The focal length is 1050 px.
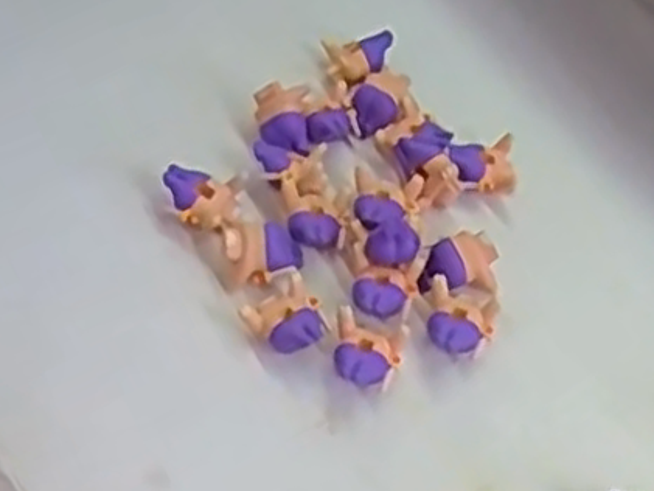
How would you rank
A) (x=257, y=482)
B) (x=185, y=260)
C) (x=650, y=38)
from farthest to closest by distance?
(x=650, y=38) → (x=185, y=260) → (x=257, y=482)

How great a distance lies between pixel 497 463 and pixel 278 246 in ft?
0.376

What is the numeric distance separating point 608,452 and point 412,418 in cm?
7.1

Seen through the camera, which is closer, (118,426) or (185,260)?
(118,426)

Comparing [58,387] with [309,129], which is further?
[309,129]

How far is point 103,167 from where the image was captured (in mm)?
437

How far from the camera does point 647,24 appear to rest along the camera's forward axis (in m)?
0.477

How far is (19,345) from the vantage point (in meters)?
0.391

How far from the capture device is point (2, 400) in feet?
1.236

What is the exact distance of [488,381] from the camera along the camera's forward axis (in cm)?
38.0

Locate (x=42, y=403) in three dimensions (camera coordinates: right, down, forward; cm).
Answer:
(-9.9, 5.5, 37.3)

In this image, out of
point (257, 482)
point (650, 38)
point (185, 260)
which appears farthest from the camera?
point (650, 38)

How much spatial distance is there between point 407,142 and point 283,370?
104 millimetres

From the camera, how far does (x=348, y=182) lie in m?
0.417

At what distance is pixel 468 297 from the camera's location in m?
0.387

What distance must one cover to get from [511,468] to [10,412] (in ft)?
0.574

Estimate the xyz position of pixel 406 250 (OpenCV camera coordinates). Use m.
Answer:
(0.029, 0.002, 0.389)

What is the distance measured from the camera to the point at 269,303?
390mm

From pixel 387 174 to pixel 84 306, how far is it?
13.1cm

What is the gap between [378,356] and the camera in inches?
14.60

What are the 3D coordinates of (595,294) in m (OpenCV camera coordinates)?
(0.107, 0.019, 0.410)

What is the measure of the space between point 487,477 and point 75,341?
0.156 metres

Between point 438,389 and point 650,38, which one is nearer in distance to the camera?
point 438,389
